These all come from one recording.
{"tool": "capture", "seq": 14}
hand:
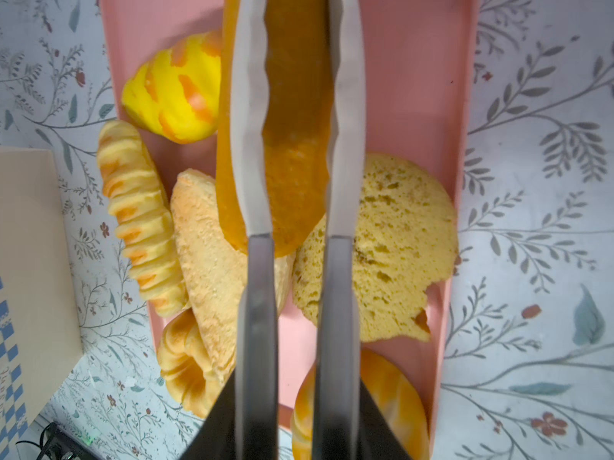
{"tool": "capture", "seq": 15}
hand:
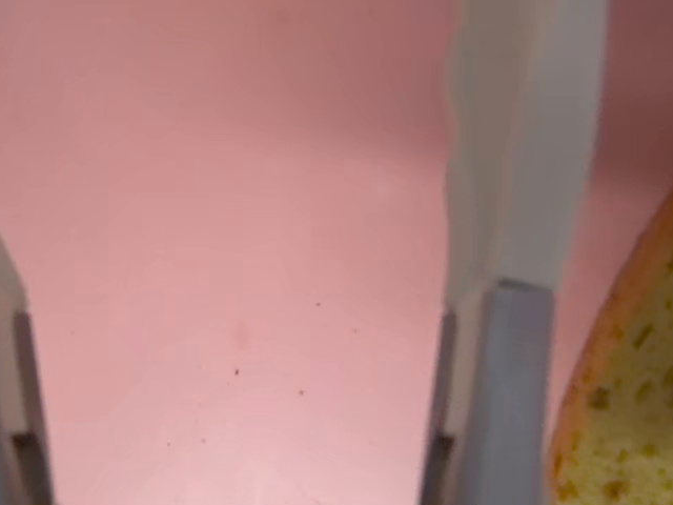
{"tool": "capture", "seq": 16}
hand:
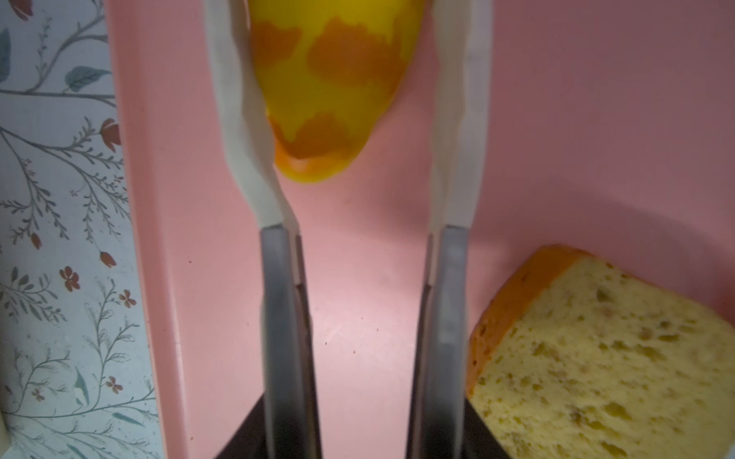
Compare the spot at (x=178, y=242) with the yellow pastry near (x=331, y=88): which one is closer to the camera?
It's the yellow pastry near (x=331, y=88).
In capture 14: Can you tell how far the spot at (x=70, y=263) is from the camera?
Depth: 0.331 meters.
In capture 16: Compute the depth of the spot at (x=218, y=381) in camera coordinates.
Close to 0.175 meters.
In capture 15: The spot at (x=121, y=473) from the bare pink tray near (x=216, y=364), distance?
Looks like 0.043 meters.
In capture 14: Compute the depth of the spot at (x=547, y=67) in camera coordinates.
It's roughly 0.129 meters from the lens.
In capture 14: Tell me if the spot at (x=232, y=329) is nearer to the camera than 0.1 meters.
no
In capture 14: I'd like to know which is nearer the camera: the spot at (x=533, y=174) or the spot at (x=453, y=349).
Looks like the spot at (x=533, y=174).
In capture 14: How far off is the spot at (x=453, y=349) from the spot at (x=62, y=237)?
Approximately 0.438 meters.
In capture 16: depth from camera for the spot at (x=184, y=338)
The spot at (x=184, y=338) sits about 0.171 meters away.
